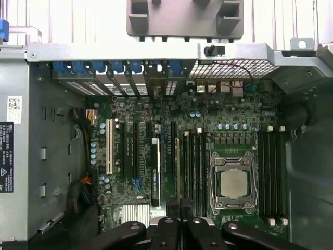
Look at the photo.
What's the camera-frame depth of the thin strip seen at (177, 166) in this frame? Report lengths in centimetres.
about 33.5 cm
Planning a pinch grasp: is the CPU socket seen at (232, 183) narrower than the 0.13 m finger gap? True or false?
true
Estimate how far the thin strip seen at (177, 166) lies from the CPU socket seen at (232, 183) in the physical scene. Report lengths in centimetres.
about 9.2 cm
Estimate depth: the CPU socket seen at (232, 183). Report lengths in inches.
about 13.0 in
